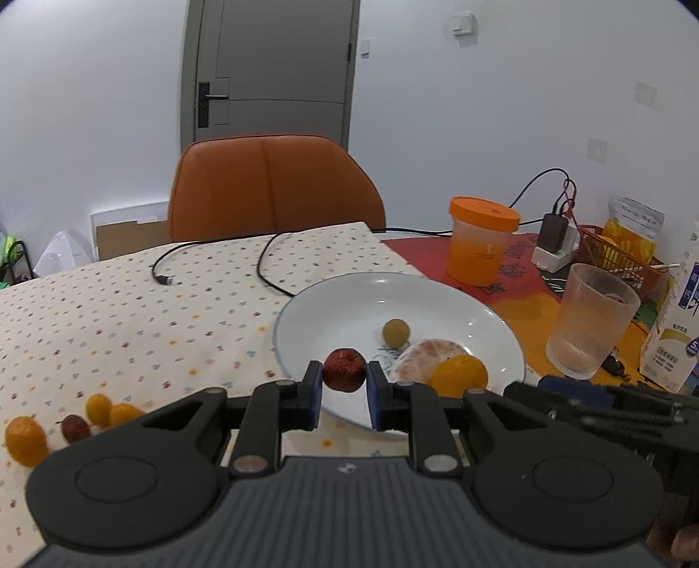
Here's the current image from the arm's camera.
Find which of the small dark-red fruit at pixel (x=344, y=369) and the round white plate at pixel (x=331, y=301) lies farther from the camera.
round white plate
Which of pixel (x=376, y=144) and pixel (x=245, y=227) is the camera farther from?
pixel (x=376, y=144)
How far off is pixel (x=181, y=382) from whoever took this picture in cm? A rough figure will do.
23
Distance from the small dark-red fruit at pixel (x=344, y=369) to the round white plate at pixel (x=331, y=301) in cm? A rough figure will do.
17
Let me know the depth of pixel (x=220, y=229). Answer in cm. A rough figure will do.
54
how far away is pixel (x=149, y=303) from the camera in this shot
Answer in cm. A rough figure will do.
32
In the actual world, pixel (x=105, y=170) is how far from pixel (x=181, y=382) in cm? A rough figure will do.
155
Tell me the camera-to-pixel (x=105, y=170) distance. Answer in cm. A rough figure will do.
117
